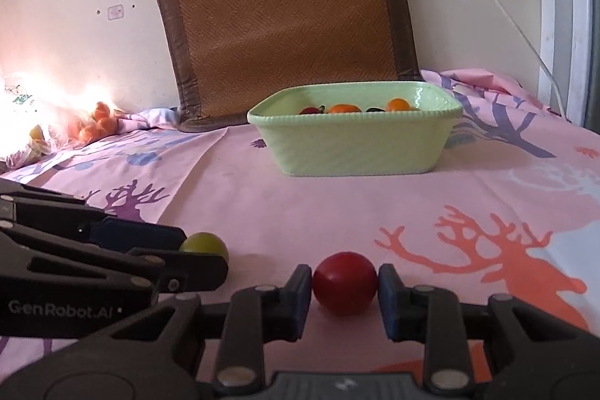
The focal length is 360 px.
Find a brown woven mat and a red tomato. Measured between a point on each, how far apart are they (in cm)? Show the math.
Brown woven mat: at (284, 18), depth ≈ 50.0 cm
Red tomato: at (345, 283), depth ≈ 13.0 cm
Offset across the image ≈ 30.3 cm
Depth offset = 50.0 - 13.0 = 37.0 cm
Distance = sqrt(offset across the image^2 + depth offset^2) = sqrt(30.3^2 + 37.0^2) = 47.8 cm
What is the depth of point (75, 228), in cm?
14.1
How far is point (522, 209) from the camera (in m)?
0.224
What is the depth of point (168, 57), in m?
0.526
